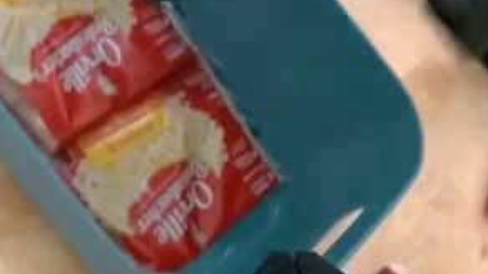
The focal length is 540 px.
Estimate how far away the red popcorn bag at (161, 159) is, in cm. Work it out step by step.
True size ≈ 9.4 cm
Edge pixels: (127, 108), (214, 239)
Size in the image = √((214 − 127)² + (239 − 108)²) = 157 px
Depth = focal length × true size ÷ size in the image = 540 × 9.4 ÷ 157 = 32.3 cm
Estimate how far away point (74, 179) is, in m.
0.291
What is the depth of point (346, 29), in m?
0.312
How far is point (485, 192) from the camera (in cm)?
51.7
